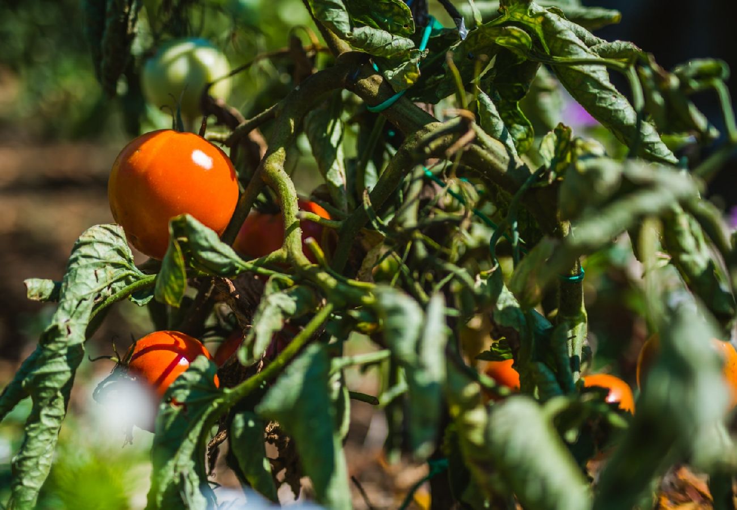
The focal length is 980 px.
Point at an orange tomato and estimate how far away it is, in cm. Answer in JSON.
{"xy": [169, 187], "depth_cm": 45.4}
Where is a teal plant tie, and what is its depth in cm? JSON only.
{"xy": [422, 48], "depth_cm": 46.5}
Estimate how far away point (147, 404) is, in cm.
46.4
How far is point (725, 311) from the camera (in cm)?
37.8
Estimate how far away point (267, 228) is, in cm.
52.9
